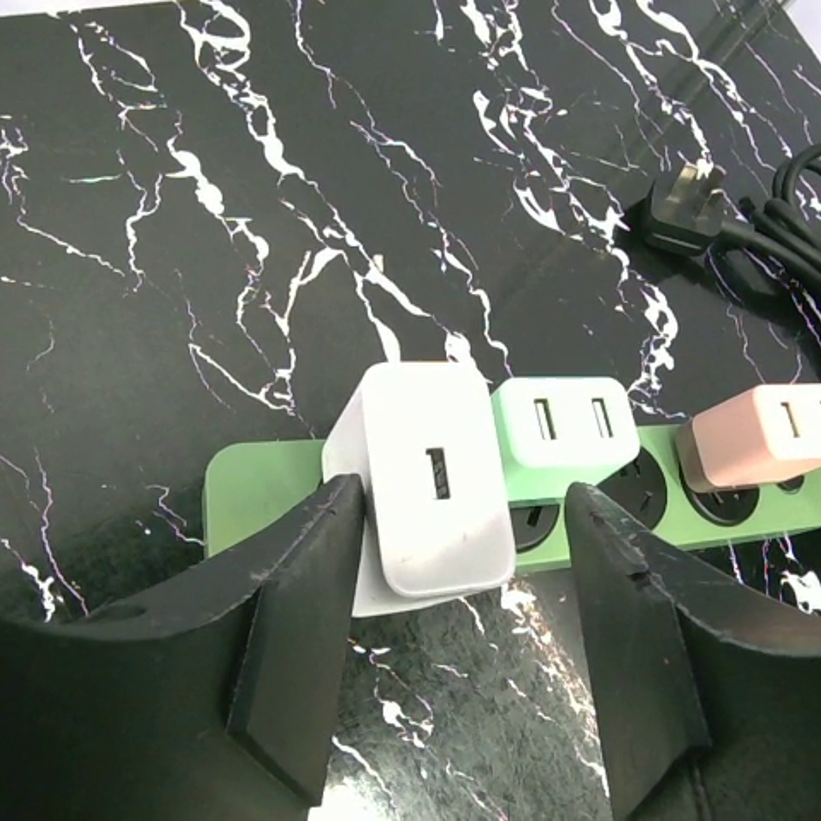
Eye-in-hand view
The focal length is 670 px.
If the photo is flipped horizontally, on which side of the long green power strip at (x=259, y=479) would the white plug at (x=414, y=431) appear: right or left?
Left

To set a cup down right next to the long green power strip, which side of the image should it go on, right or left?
Left

